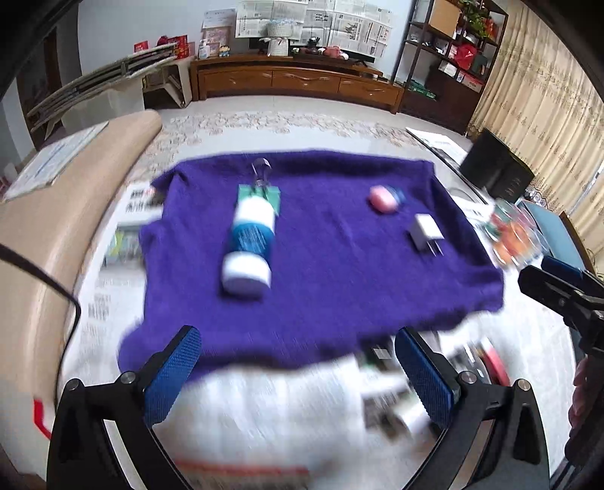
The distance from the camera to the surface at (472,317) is 0.190 m.
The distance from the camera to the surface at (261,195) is 0.216 m.
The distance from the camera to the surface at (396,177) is 0.276 m.
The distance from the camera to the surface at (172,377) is 0.074 m.
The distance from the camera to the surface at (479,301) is 0.163 m.
